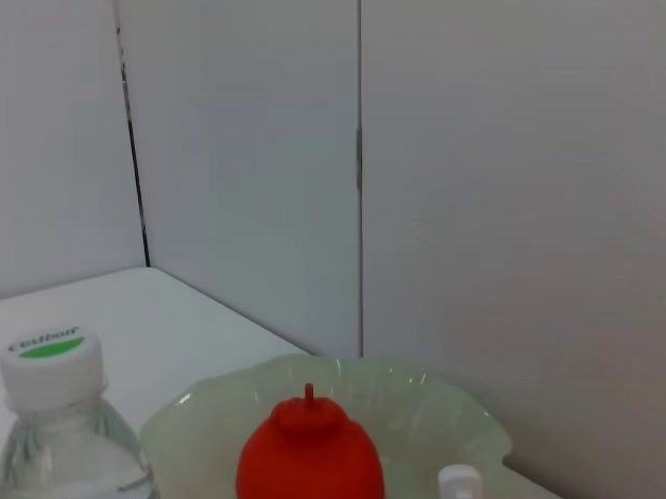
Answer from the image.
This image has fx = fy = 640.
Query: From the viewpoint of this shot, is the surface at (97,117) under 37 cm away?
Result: no
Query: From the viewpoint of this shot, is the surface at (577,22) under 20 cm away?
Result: no
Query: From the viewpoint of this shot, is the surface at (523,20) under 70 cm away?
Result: yes
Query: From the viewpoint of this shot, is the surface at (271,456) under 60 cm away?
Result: yes
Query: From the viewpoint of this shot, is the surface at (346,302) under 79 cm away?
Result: yes
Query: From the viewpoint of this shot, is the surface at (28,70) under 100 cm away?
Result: yes
